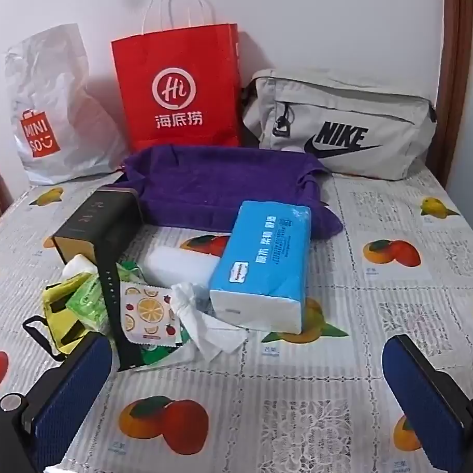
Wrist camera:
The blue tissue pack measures 9 centimeters across.
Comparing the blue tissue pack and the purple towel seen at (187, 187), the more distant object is the purple towel.
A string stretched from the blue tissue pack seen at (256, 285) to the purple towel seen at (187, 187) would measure 31 centimeters.
